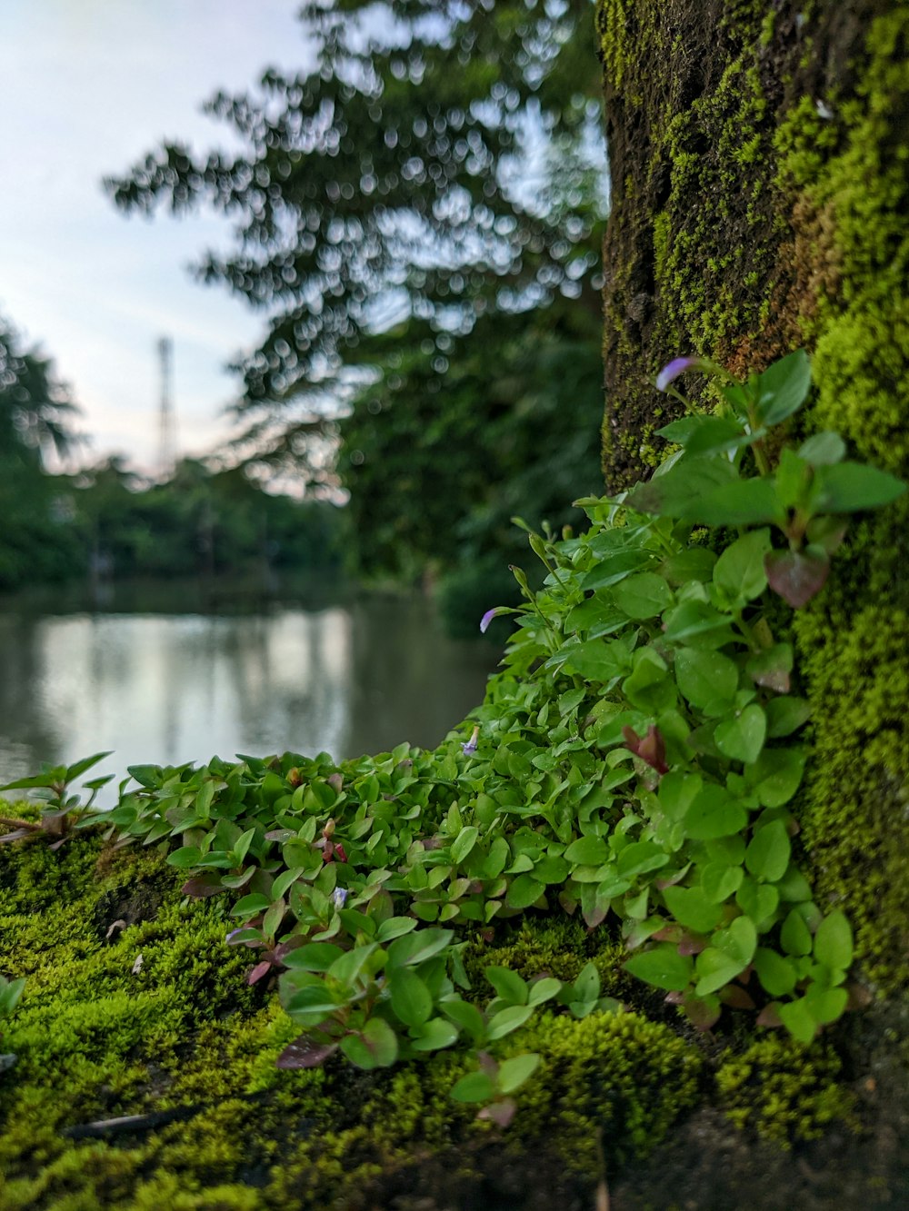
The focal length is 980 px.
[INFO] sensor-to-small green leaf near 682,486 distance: 0.204 m
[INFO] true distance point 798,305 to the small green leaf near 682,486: 0.054 m
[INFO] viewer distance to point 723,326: 0.246 m
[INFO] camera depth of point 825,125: 0.205 m
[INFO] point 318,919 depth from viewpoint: 0.228 m
